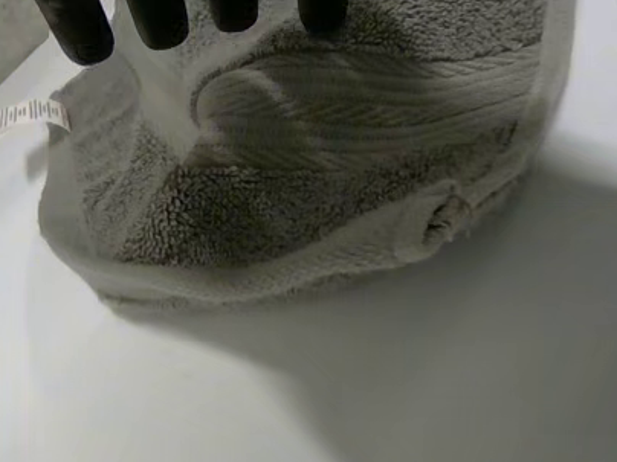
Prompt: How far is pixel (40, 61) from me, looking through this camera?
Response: 23.5 inches

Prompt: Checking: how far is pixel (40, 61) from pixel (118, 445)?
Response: 20.6 inches

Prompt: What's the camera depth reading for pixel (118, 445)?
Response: 6.8 inches

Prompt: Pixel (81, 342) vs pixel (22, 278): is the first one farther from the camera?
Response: no

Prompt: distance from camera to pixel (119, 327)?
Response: 8.1 inches

